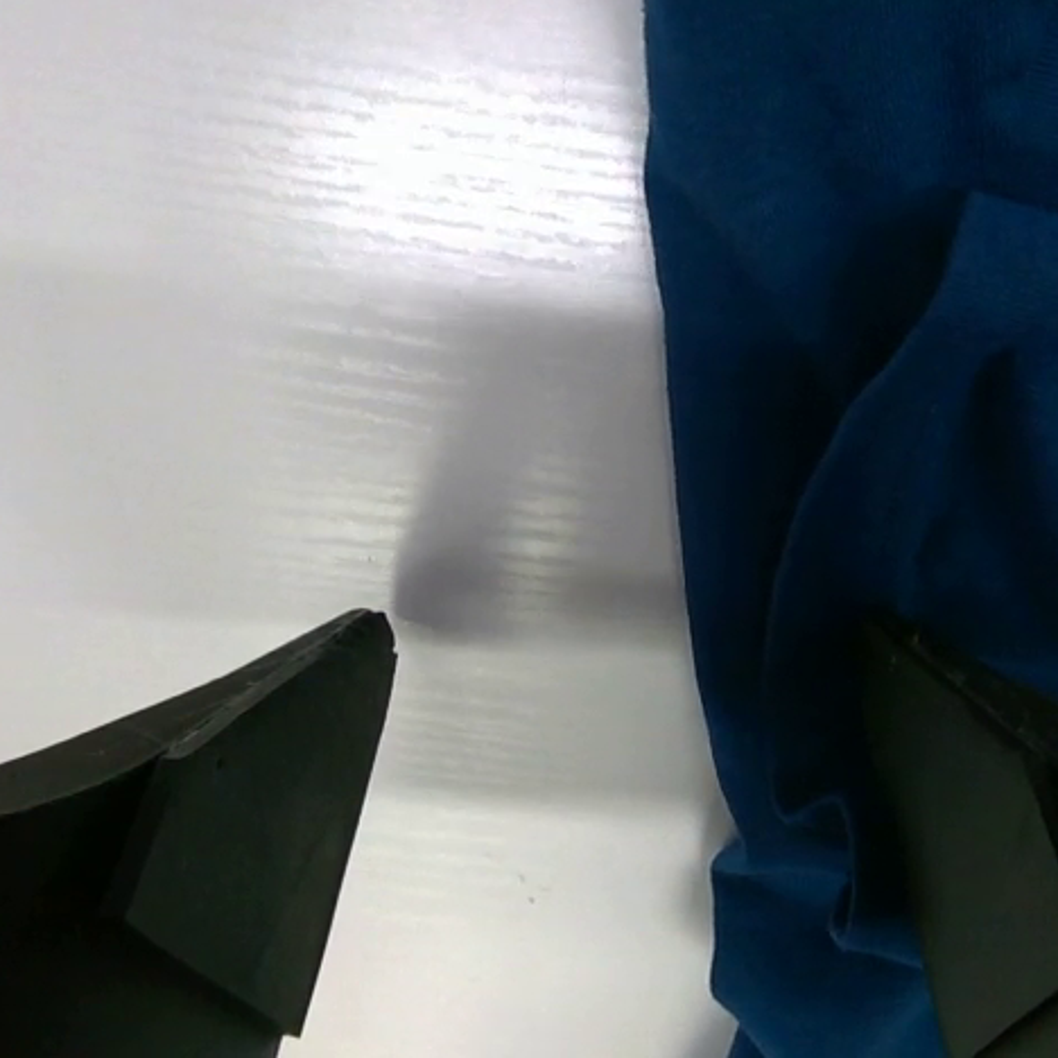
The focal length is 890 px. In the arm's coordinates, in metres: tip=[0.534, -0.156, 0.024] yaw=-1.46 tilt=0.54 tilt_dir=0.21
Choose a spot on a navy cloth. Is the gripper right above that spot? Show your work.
Navy cloth: pixel (1013, 243)
Going straight down, the gripper lands at: (623, 610)
Gap right in the image ≈ 0.054 m
Gap up in the image ≈ 0.061 m
Image right, in the arm's axes = (cos(yaw), sin(yaw)) = (cos(-1.46), sin(-1.46)) = (0.111, -0.994)
Image up, in the arm's axes = (-sin(yaw), cos(yaw)) = (0.994, 0.111)
Move = gap right × image right + gap up × image up = 0.054 × (0.111, -0.994) + 0.061 × (0.994, 0.111) = (0.067, -0.047) m
Target = tip + move = (0.534, -0.156) + (0.067, -0.047) = (0.601, -0.203) m
Distance to move = √(0.067² + (-0.047)²) = 0.082 m
Lined up (within 0.02 m)? 0.082 ≥ 0.02, so no
